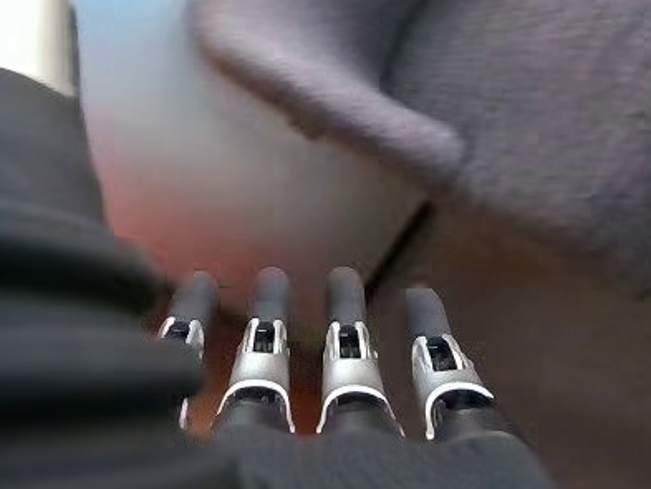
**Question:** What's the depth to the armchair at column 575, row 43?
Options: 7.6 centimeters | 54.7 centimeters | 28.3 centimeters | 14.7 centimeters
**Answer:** 54.7 centimeters

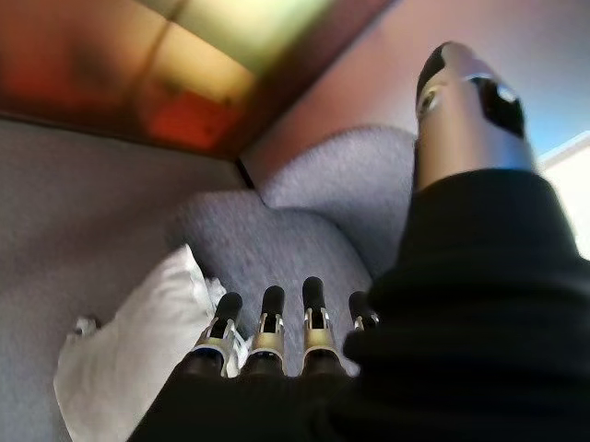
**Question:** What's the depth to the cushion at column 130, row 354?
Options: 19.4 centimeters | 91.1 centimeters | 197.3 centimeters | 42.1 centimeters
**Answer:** 42.1 centimeters

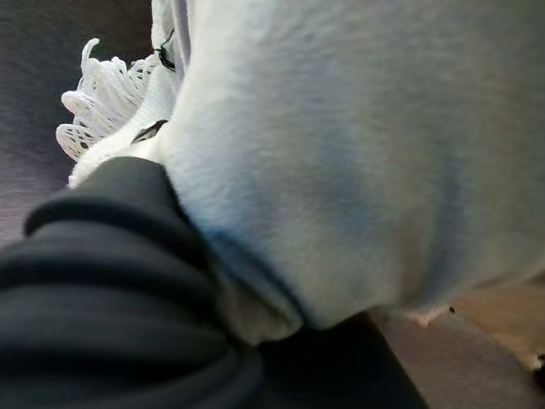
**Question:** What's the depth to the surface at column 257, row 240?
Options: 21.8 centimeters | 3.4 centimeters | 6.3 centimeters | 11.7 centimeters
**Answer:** 6.3 centimeters

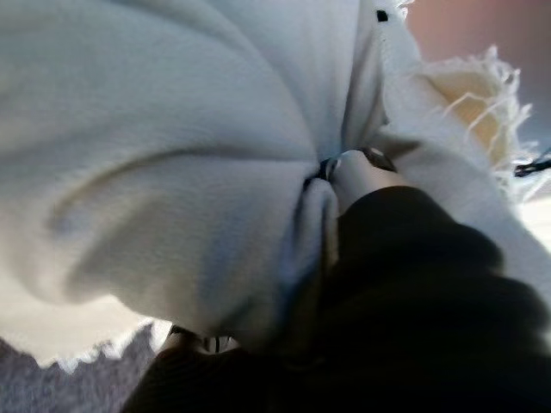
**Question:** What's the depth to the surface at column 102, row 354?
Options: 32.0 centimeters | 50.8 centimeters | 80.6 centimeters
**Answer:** 32.0 centimeters

